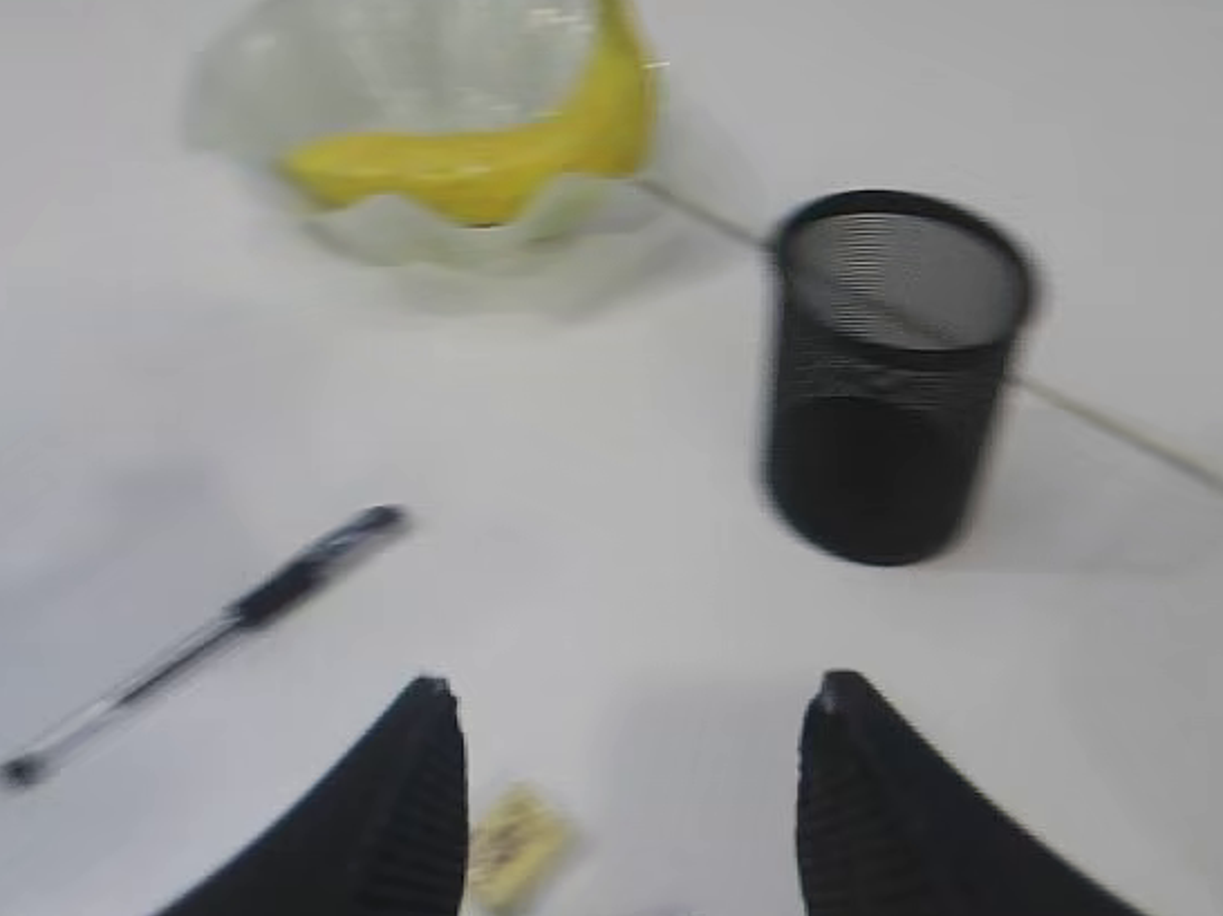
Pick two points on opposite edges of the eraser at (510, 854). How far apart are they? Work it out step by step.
True size ≈ 3.3 cm
Endpoints: (471, 901), (552, 805)
Size in the image = √((552 - 471)² + (901 - 805)²) = 126 px
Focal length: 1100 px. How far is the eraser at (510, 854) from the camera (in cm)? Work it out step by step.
Depth = focal length × true size / size in the image = 1100 × 3.3 / 126 = 28.8 cm
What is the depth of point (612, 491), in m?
0.413
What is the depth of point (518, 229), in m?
0.469
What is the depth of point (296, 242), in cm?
51.1
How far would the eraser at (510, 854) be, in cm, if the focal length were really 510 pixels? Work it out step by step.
Depth = focal length × true size / size in the image = 510 × 3.3 / 126 = 13.4 cm
